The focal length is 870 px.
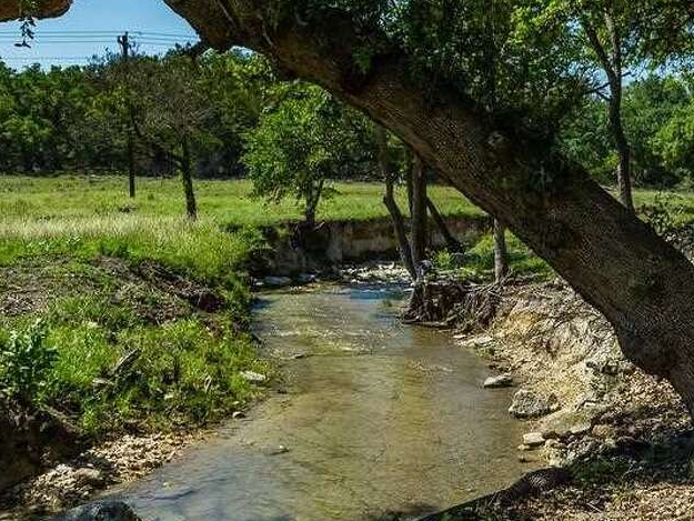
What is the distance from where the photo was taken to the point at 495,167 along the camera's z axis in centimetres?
804

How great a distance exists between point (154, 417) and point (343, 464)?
3.47 m

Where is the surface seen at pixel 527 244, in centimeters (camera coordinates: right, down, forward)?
(176, -15, 854)

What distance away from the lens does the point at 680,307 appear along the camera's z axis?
313 inches

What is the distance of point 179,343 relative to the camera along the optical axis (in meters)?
16.4

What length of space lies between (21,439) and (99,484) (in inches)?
48.6

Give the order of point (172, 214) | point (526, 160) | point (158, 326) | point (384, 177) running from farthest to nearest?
point (172, 214), point (384, 177), point (158, 326), point (526, 160)

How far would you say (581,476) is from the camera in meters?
7.97

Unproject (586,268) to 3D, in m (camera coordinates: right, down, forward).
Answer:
(2.22, 0.08, 8.11)

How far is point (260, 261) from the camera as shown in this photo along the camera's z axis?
3330 centimetres

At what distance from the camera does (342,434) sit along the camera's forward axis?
1304 centimetres

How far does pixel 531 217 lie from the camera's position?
8.09 meters

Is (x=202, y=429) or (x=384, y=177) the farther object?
(x=384, y=177)

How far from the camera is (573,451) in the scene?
35.5 ft

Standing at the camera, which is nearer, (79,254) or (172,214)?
(79,254)

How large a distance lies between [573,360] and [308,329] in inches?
349

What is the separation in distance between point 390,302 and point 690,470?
2046 cm

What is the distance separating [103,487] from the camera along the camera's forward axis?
1120 centimetres

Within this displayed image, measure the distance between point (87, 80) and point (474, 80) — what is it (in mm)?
53772

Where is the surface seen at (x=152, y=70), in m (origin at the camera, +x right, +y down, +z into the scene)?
(-9.05, -8.80, 41.06)

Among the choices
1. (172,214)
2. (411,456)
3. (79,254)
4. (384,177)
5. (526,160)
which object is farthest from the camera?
(172,214)

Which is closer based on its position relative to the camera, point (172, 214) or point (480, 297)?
point (480, 297)

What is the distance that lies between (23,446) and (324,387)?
620cm
